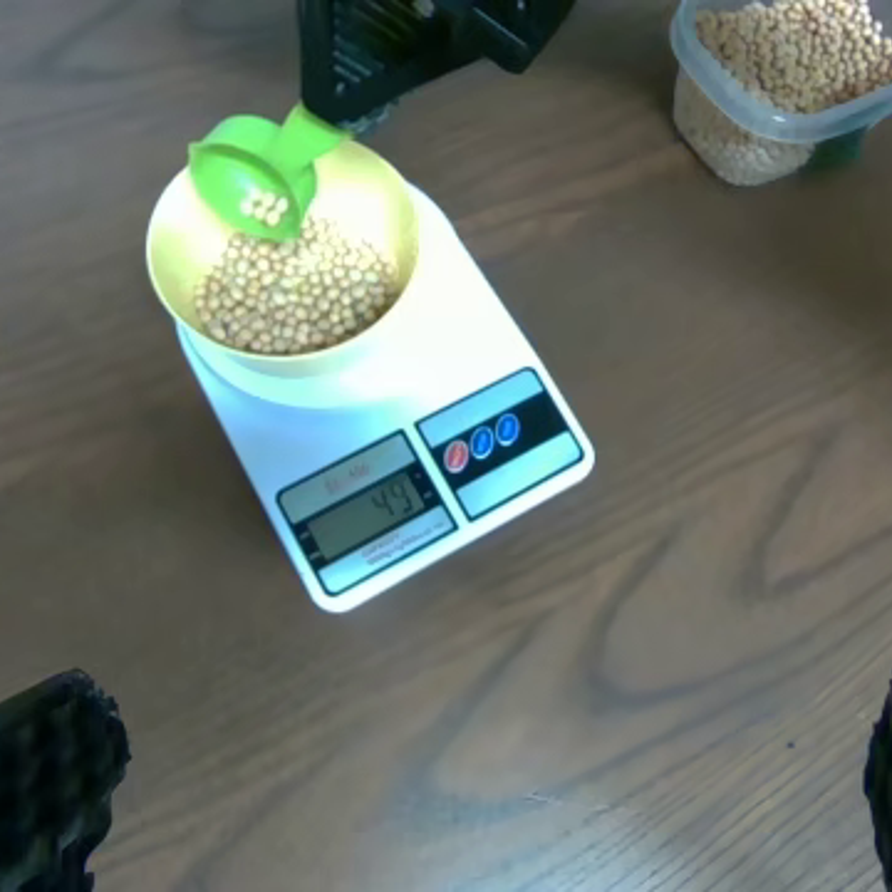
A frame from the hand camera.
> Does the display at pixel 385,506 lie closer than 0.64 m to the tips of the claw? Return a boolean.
True
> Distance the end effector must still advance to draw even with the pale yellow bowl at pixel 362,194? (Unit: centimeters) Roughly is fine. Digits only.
32
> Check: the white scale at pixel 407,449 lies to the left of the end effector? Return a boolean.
True
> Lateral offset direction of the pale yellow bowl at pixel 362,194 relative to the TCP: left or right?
left
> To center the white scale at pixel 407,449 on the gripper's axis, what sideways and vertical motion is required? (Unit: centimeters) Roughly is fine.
left: 5 and down: 10
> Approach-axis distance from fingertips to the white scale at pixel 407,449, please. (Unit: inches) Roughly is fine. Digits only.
11
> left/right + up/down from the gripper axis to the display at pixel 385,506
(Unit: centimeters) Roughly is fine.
left: 5 and down: 12
